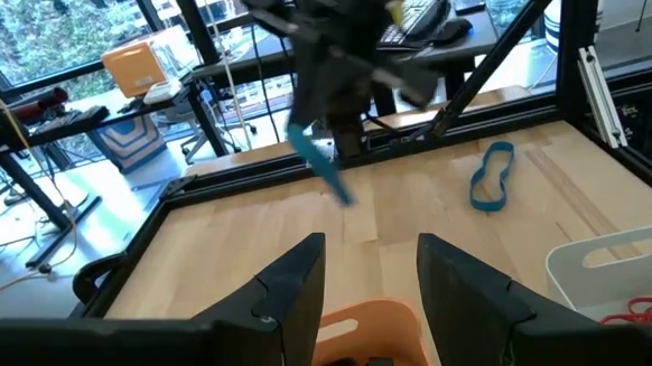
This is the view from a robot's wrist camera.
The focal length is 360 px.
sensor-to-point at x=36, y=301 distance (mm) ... 2100
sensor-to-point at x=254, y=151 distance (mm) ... 776
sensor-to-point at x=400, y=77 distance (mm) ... 282
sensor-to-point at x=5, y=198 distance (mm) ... 3278
